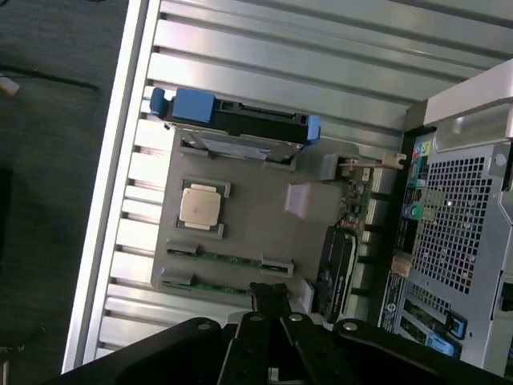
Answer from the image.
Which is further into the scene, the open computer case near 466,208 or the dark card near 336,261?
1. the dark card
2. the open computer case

1

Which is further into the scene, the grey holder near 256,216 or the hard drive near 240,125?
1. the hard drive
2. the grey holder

2

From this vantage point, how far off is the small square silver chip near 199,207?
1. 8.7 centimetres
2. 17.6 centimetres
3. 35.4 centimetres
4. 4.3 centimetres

3

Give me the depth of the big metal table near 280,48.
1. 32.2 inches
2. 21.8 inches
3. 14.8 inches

3

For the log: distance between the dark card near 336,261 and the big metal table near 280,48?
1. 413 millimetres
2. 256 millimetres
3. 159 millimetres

2

